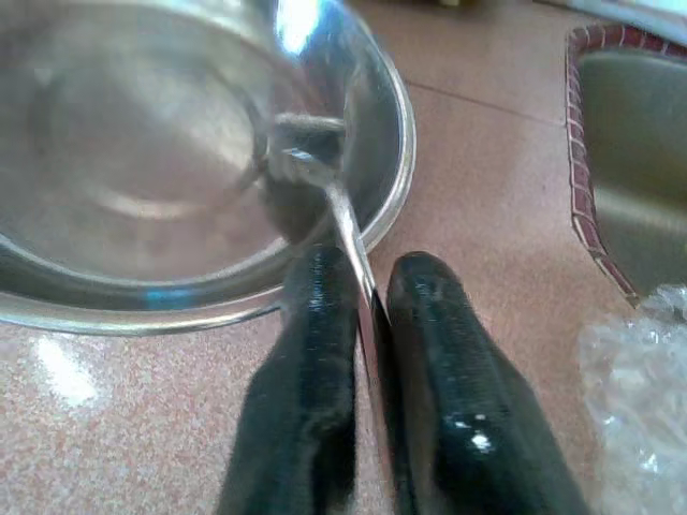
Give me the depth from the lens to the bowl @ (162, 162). Its depth is about 16.0cm.
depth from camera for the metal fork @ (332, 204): It's 14.0cm away.
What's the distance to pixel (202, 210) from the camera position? Depth: 15.3cm.
